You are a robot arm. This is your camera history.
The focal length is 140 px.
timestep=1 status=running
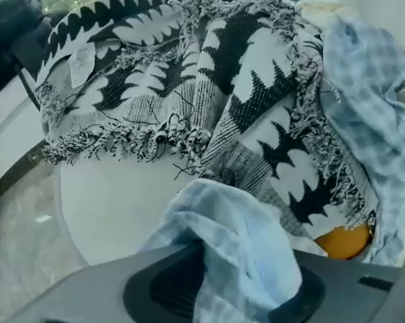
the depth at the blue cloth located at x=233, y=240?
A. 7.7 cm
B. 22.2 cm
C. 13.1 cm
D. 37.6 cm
A. 7.7 cm

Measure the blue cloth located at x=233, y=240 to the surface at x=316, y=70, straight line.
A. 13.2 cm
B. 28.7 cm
A. 13.2 cm

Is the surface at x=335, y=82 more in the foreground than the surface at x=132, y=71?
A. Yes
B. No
A. Yes

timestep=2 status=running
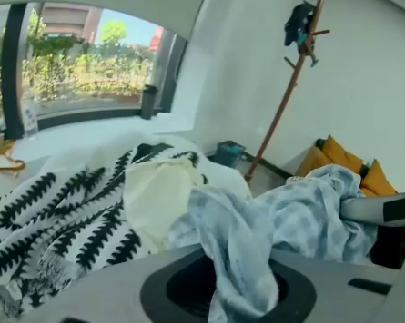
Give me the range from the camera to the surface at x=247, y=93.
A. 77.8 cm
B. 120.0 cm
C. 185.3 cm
B. 120.0 cm

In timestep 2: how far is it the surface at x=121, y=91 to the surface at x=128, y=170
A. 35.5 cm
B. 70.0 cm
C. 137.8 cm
B. 70.0 cm

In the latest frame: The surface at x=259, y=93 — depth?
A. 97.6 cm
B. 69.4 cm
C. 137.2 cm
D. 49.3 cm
C. 137.2 cm

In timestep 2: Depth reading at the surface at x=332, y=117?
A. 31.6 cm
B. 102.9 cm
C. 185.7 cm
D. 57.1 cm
B. 102.9 cm

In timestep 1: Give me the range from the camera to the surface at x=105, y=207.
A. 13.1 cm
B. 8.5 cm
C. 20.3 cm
B. 8.5 cm

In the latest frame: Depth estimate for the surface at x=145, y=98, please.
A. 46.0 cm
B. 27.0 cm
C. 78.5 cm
C. 78.5 cm

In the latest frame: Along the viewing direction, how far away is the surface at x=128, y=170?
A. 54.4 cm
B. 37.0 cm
B. 37.0 cm

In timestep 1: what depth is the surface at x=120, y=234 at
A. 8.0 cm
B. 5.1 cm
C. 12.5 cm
A. 8.0 cm

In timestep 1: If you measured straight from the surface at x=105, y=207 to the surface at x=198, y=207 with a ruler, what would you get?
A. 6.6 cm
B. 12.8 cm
A. 6.6 cm

